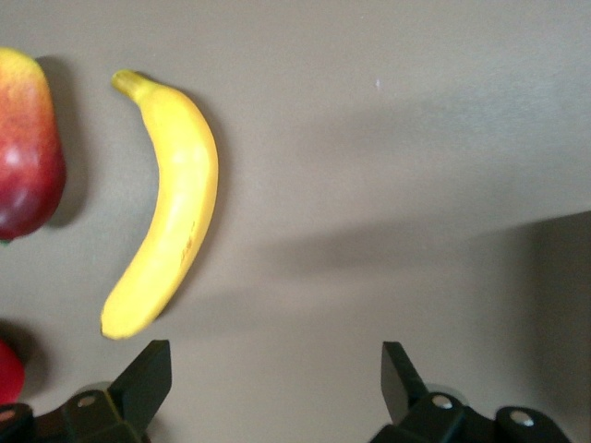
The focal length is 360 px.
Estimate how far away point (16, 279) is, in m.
0.28
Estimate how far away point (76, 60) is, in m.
0.25
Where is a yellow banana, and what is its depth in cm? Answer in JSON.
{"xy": [170, 213], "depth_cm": 22.9}
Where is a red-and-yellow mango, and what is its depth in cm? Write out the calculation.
Location: (26, 157)
Edges: (32, 59), (32, 232)
Apparent span = 232 − 59 = 173 px
Real span ≈ 11.1 cm
Depth = focal length × real span ÷ apparent span = 360 × 11.1 ÷ 173 = 23.1 cm
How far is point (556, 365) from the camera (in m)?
0.28
